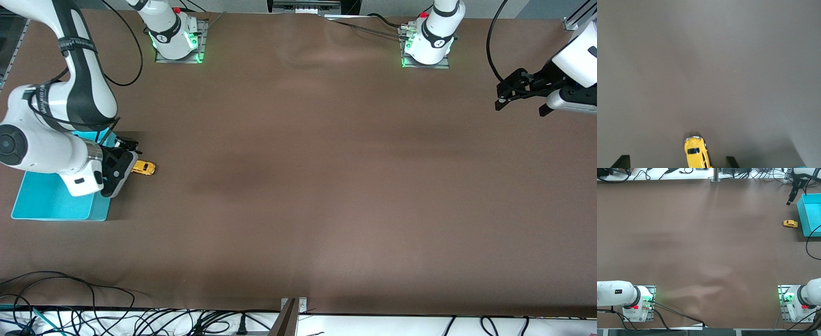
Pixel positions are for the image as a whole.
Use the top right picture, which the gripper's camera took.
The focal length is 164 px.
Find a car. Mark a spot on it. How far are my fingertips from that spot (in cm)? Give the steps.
Where the fingertips would meet: at (679, 159), depth ≈ 16.4 cm
Car: at (699, 159), depth ≈ 33.0 cm
Forward = object depth − fingertip depth = 33.0 − 16.4 = 16.6 cm
Right of the fingertips ≈ 2.9 cm
Down from the fingertips ≈ 6.1 cm
Distance = √(forward² + right² + down²) = √(16.6² + 2.9² + 6.1²) = 17.9 cm
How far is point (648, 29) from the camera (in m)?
0.33
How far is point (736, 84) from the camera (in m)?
0.32
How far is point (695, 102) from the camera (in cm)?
34.1
